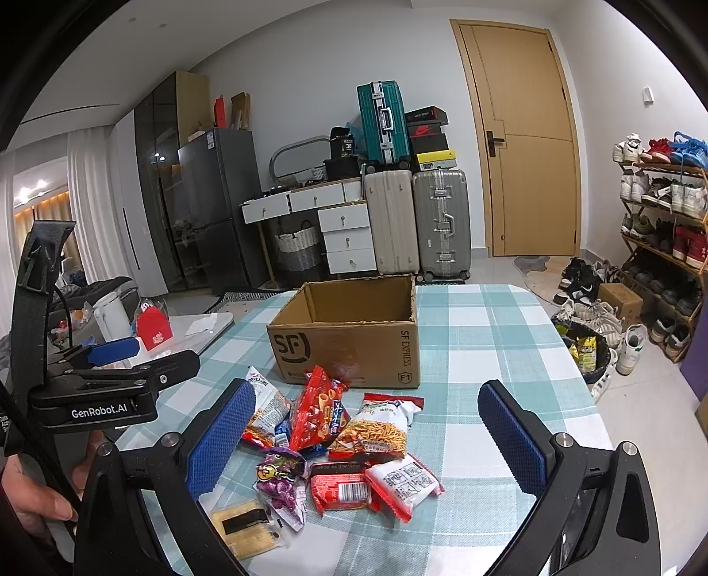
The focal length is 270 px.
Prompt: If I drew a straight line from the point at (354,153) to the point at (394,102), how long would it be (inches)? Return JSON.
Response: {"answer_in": 18.5}

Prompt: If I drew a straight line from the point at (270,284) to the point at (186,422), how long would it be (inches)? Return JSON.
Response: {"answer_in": 80.8}

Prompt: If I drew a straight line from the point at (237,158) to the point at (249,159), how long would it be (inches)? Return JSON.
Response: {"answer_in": 6.8}

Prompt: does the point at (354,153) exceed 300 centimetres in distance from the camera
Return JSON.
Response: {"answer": false}

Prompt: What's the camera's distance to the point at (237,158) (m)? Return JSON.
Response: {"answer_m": 1.883}

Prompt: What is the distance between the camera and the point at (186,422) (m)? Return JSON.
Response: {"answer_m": 0.326}

